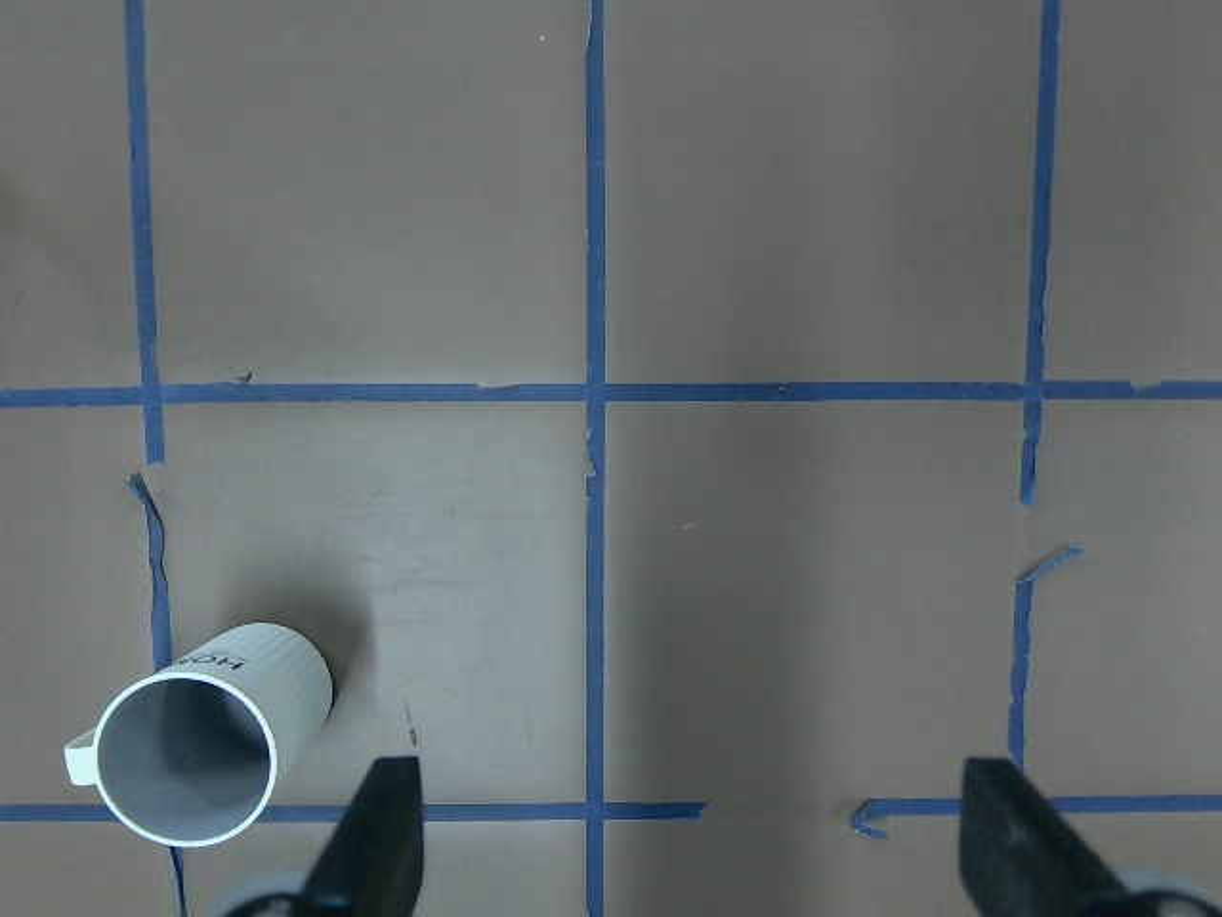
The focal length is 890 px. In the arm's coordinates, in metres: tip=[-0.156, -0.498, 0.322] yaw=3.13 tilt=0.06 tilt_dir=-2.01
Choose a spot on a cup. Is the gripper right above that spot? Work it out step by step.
Cup: at (184, 755)
Where the gripper would land: (628, 533)
Error right in the image ≈ -0.230 m
Error up in the image ≈ -0.103 m
Image right, in the arm's axes = (cos(yaw), sin(yaw)) = (cos(3.13), sin(3.13)) = (-1.000, 0.012)
Image up, in the arm's axes = (-sin(yaw), cos(yaw)) = (-0.012, -1.000)
Move = error right × image right + error up × image up = -0.230 × (-1.000, 0.012) + (-0.103) × (-0.012, -1.000) = (0.231, 0.100) m
Target = tip + move = (-0.156, -0.498) + (0.231, 0.100) = (0.075, -0.398) m
Length of the move = √(0.231² + 0.100²) = 0.252 m
Lined up (within 0.02 m)? 0.252 ≥ 0.02, so no
